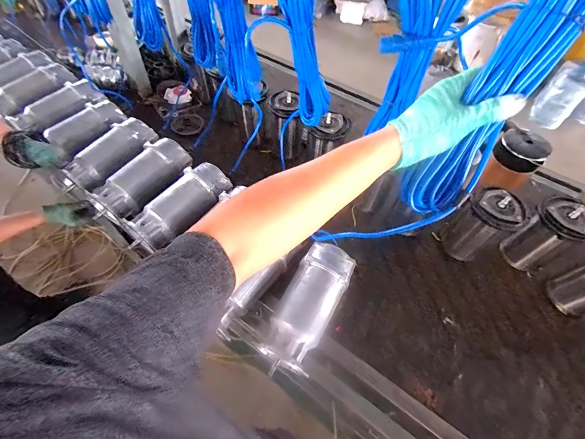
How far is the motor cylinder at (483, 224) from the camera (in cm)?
81.5
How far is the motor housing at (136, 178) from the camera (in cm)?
92.2
